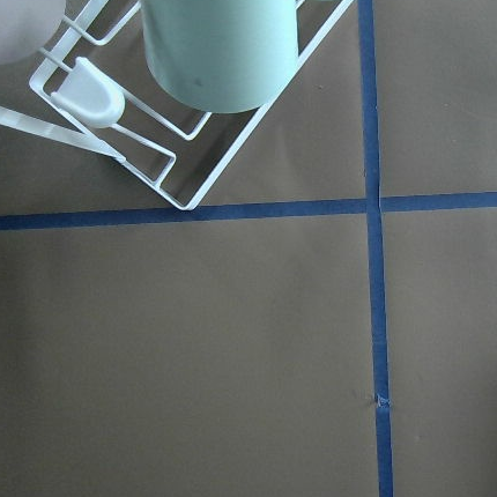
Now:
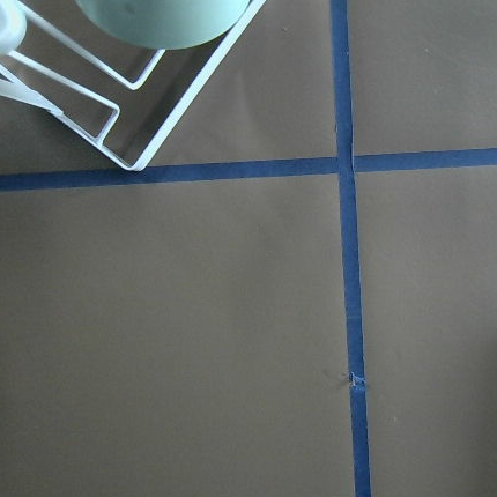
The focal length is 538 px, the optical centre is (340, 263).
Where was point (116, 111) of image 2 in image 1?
[172, 158]
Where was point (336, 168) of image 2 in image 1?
[365, 208]
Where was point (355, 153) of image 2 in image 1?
[382, 195]
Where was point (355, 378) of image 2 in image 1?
[380, 399]
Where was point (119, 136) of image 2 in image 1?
[174, 180]
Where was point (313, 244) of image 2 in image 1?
[343, 276]
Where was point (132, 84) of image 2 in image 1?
[187, 136]
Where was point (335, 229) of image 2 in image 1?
[363, 263]
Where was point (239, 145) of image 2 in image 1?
[279, 187]
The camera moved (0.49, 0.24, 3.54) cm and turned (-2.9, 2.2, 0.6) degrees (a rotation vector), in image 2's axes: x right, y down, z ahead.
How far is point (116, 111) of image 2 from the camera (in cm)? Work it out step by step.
Same point in image 1: (172, 158)
Lens distortion: small
Without the rotation = (172, 158) rotated by (2.9, -2.2, -0.6) degrees = (146, 130)
Parallax in x = 146 − 116 = 30 px
Pixels from centre = 146 − 340 = -194 px
Depth = (focal length × move right − pixels from centre × move ahead) ÷ parallax = (538 × 0.49 − (-194) × 3.54) ÷ 30 = (263.62 − (-686.76)) ÷ 30 = 950.38 ÷ 30 = 31.7 cm
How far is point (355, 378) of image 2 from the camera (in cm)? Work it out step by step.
Same point in image 1: (380, 399)
Lens distortion: small
Without the rotation = (380, 399) rotated by (2.9, -2.2, -0.6) degrees = (360, 370)
Parallax in y = 370 − 378 = -8 px, too small to triangulate
Estimated depth ≈ 33.4 cm
